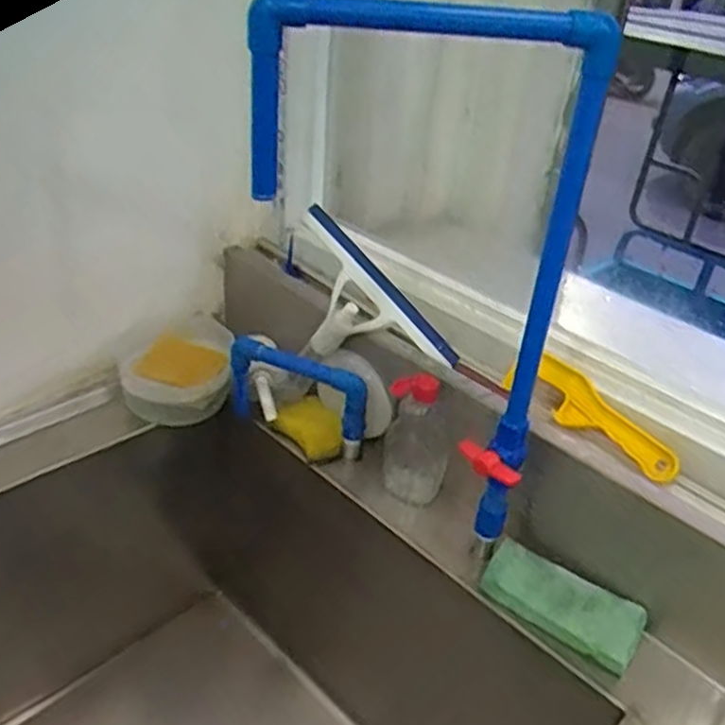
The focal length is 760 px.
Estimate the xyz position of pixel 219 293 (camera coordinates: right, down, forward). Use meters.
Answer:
(-0.208, -0.101, 1.101)

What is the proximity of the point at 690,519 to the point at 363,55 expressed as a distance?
0.726 metres

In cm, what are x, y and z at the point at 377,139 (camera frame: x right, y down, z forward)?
(2.3, -34.3, 115.5)

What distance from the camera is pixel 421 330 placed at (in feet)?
2.886

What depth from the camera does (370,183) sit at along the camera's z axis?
119.3cm

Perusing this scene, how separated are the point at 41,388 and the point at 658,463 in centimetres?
70.3

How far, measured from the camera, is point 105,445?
3.030ft

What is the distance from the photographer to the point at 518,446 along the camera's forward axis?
71.8 centimetres

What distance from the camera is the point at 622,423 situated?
0.757m

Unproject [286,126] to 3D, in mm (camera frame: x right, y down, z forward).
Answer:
(-99, -310, 987)

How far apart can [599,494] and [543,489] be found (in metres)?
0.060

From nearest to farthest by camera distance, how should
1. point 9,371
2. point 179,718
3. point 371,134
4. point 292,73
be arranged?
point 9,371, point 292,73, point 179,718, point 371,134

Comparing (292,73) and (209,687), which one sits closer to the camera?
(292,73)

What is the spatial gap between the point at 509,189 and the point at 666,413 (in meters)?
0.598

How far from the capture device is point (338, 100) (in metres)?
1.052

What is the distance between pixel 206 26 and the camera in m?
0.910

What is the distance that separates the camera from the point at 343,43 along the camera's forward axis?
39.01 inches

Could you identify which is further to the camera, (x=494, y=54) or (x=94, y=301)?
(x=494, y=54)

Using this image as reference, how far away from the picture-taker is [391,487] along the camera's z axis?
89.8 cm

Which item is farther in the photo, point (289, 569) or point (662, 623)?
point (289, 569)

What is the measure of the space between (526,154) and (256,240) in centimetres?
46.5

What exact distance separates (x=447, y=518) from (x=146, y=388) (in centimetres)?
38.9

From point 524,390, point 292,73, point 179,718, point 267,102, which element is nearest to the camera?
point 267,102
